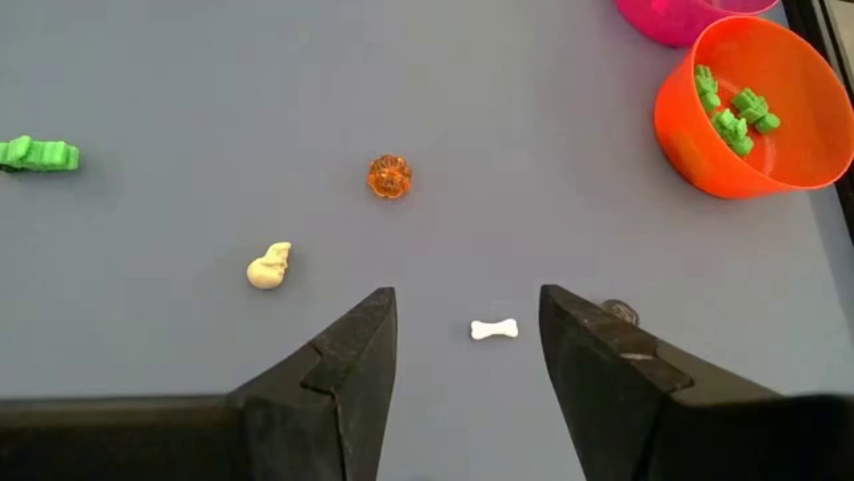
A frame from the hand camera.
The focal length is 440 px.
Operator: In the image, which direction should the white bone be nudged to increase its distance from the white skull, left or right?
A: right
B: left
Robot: A
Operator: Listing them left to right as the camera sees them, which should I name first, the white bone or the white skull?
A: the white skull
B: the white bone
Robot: A
